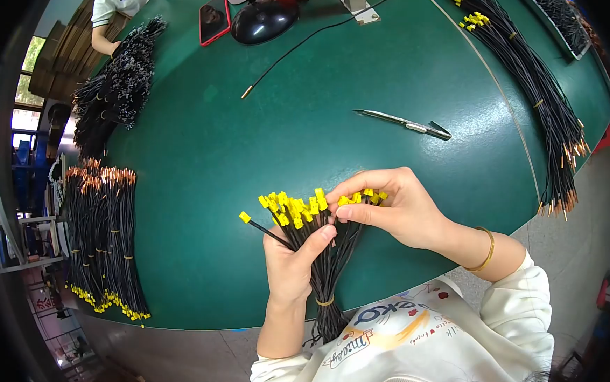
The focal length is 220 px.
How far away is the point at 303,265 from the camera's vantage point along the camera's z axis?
197mm

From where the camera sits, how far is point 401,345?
0.654 ft

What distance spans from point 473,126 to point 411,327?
0.290 meters

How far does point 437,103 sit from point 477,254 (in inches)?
8.12

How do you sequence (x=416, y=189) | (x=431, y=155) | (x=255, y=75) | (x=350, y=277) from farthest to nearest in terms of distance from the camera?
(x=255, y=75)
(x=350, y=277)
(x=431, y=155)
(x=416, y=189)

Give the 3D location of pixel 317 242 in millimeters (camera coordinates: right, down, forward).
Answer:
(11, 47, 196)

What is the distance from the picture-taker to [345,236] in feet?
0.703

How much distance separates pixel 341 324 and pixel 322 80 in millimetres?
365

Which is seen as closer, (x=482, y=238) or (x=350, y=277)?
(x=482, y=238)

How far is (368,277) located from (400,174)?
16.7 cm

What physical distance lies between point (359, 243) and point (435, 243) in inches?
4.65

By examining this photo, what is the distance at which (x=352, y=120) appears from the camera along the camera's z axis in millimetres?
276

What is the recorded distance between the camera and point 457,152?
237 mm

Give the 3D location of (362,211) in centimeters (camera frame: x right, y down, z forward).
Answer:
(4.9, 1.7, 18.1)

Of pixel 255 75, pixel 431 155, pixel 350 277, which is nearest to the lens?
pixel 431 155

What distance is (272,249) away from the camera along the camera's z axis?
213 mm

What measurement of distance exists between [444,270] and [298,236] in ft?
0.733

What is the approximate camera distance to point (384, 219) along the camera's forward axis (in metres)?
0.173

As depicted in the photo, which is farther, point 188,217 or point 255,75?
point 188,217

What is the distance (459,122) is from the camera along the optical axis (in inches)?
9.26

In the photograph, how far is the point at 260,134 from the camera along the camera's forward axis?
12.16 inches

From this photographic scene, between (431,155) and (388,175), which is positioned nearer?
(388,175)

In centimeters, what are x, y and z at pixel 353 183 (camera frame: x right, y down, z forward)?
(4.2, -0.6, 18.3)
